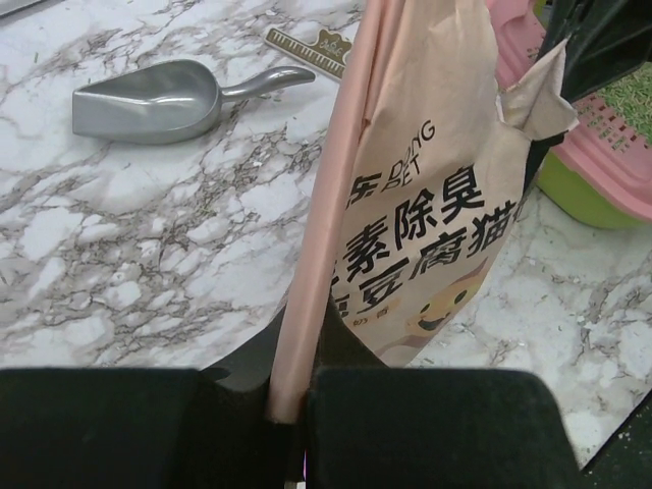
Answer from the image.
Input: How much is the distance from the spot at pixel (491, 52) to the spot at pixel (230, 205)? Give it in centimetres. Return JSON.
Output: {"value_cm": 28.7}
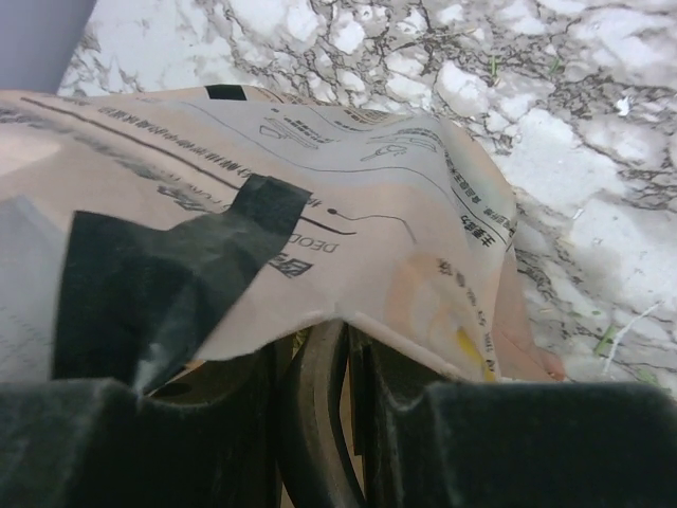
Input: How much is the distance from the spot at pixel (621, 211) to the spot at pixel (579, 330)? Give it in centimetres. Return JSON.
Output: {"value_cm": 6.4}
